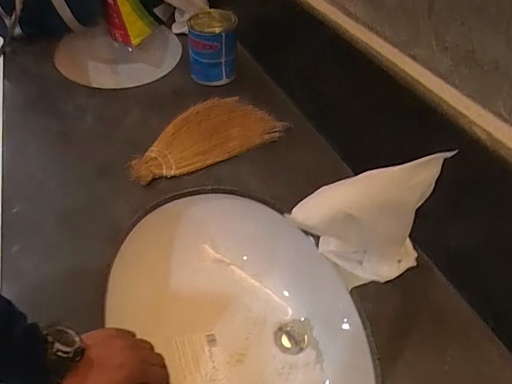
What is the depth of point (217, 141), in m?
0.74
